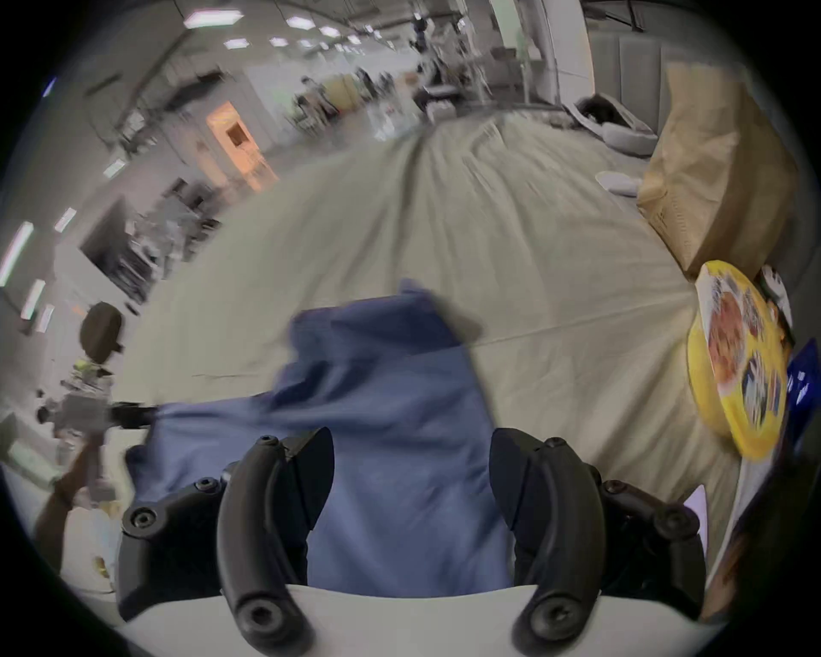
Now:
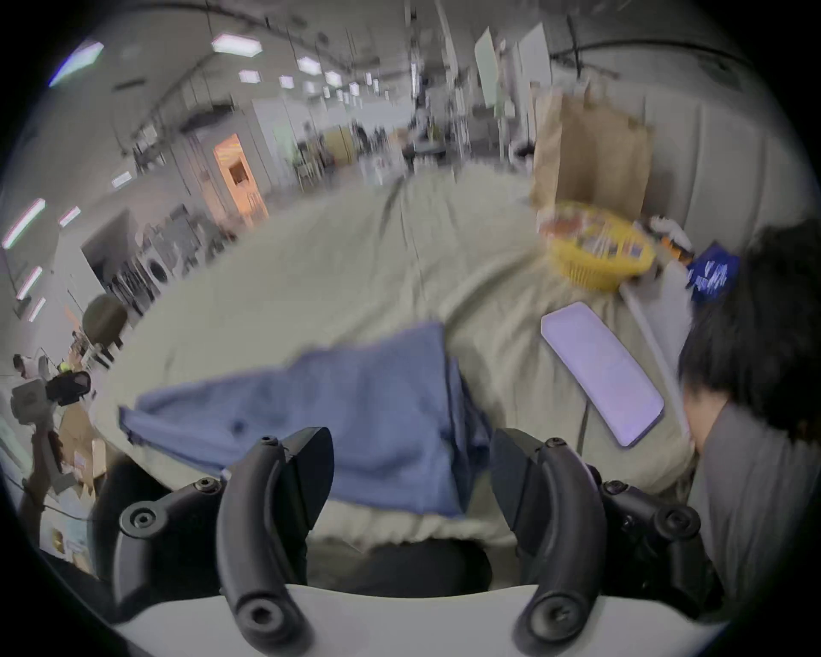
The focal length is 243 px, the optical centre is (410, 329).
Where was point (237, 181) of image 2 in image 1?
[237, 143]
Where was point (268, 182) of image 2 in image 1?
[269, 140]
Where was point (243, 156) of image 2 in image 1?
[239, 119]
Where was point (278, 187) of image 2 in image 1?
[279, 143]
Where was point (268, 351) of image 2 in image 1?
hidden
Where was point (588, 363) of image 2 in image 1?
out of view
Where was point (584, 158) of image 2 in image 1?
out of view
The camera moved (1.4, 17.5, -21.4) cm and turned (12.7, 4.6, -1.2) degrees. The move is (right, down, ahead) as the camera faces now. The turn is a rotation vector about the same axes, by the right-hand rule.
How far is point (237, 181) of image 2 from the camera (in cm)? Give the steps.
In image 1: (237, 143)
Lens distortion: too large to triangulate
Depth by eye ≈ 500.5 cm
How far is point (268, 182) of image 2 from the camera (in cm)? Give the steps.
In image 1: (269, 140)
Lens distortion: too large to triangulate
Depth by eye ≈ 532.5 cm
